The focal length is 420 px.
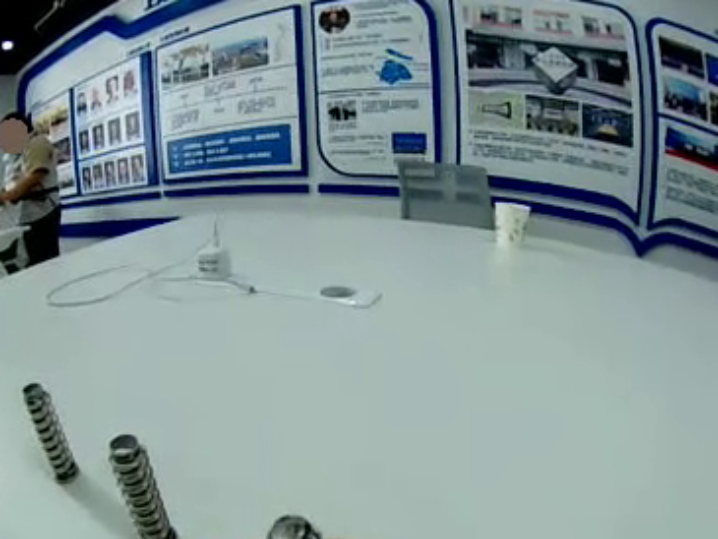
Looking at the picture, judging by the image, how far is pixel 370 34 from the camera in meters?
2.00

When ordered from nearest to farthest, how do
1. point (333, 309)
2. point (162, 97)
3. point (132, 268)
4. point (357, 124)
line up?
point (333, 309), point (132, 268), point (357, 124), point (162, 97)

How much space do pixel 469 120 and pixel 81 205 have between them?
3.36m

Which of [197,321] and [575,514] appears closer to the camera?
[575,514]

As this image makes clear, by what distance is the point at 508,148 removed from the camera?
1925mm

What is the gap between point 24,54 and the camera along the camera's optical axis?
3049mm

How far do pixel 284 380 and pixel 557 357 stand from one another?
235mm

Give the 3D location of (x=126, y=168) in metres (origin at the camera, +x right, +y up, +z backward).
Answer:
(-1.805, 0.897, -2.897)

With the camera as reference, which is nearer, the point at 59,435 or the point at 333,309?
the point at 59,435

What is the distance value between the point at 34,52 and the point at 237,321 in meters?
4.84

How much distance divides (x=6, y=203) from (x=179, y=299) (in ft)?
7.45

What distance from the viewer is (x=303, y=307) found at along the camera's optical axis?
42.5 centimetres

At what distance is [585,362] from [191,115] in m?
2.82

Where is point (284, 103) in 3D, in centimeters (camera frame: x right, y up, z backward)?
(-40.3, 99.9, -229.2)

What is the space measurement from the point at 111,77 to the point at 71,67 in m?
0.70

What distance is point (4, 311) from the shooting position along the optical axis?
1.384 feet

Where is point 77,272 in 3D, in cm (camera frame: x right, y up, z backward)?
(-47.9, 1.5, -59.7)

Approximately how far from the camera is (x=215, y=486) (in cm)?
17.5

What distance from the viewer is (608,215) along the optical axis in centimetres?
181.0

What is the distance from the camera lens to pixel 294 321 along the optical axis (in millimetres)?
388

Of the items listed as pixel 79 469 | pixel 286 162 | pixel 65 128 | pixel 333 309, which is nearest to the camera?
pixel 79 469

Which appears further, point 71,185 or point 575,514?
point 71,185

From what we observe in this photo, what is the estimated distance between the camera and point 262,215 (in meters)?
1.10
